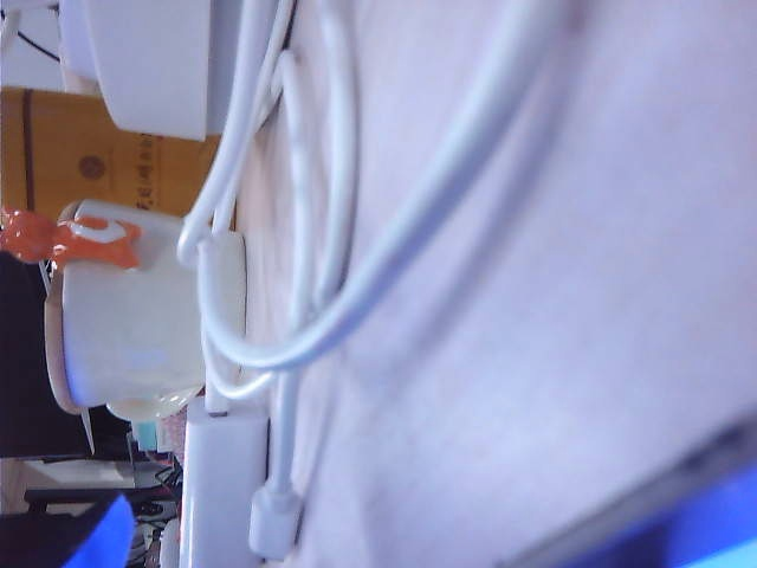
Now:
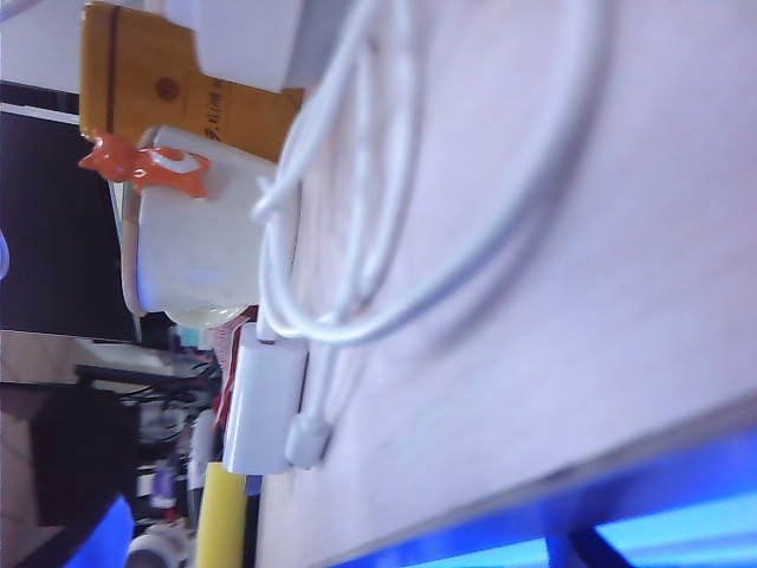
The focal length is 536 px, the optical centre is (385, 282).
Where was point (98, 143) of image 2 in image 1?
[9, 221]
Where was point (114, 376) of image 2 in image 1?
[70, 498]
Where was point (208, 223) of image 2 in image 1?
[144, 295]
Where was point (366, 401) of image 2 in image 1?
[340, 452]
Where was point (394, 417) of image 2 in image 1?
[378, 458]
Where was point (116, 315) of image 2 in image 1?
[67, 429]
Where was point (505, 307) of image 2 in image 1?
[517, 237]
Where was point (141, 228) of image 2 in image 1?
[65, 312]
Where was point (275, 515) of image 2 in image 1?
out of view
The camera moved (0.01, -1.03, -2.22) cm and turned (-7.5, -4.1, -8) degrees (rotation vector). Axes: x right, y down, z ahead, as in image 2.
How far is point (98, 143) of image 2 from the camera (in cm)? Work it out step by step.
Match in image 1: (9, 221)
Lens distortion: small
With the camera's turn undone = (9, 221) rotated by (7.5, 4.1, 8) degrees = (70, 104)
Disparity in y = 104 - 143 = -39 px
Pixels from centre = 104 - 282 = -178 px
Depth = (focal length · move down - pixels from centre · move ahead) / disparity = (536 · (-1.03) - (-178) · (-2.22)) / (-39) = (-552.08 - 395.16) / (-39) = -947.24 / (-39) = 24.3 cm
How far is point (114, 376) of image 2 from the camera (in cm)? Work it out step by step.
Match in image 1: (70, 498)
Lens distortion: small
With the camera's turn undone = (70, 498) rotated by (7.5, 4.1, 8) degrees = (110, 375)
Disparity in x = 110 - 114 = -4 px, too small to triangulate
Estimated depth ≈ 132.8 cm
